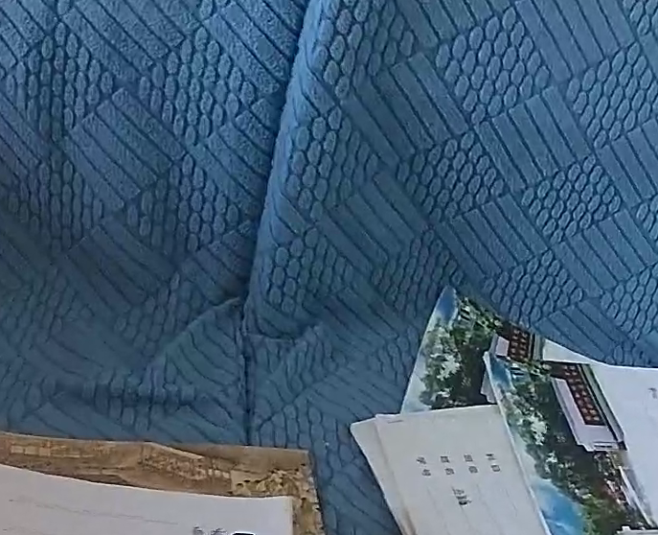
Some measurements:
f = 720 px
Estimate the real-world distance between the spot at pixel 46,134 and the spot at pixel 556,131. ~13.4 in
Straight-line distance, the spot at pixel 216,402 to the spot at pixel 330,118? ~7.2 in
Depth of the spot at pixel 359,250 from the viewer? ~19.3 in
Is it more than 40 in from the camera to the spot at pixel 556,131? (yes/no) no
